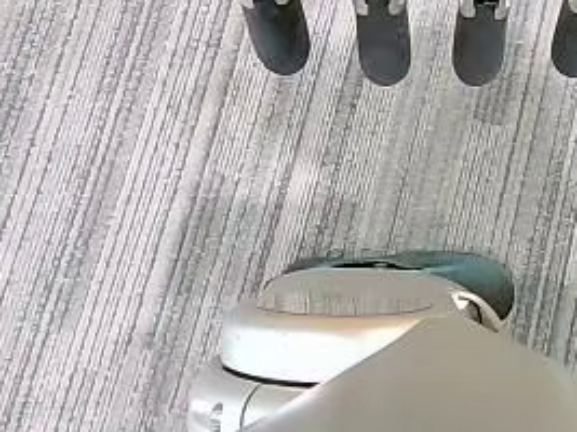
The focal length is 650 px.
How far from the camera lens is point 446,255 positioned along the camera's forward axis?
48.2 centimetres

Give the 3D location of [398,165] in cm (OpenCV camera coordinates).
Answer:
(8.4, -3.8, 49.4)

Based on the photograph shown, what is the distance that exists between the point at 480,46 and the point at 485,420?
0.095 meters

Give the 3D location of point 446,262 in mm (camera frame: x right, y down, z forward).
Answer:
(117, 36, 477)

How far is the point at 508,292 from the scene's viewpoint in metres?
0.472

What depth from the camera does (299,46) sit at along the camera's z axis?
16.4 cm

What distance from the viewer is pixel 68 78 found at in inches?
20.86

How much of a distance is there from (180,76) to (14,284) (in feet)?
0.611

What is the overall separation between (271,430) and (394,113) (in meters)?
0.387

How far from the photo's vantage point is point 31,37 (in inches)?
21.02

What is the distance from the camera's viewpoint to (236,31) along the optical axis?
517mm

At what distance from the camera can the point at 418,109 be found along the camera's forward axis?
1.621ft

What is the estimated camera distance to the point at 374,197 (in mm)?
495

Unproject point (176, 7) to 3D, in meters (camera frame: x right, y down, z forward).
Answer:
(-0.081, -0.158, 0.524)

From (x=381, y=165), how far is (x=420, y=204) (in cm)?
4.2

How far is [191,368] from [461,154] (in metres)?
0.251

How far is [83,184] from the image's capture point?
0.525 metres

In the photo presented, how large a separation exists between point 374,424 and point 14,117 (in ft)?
1.503
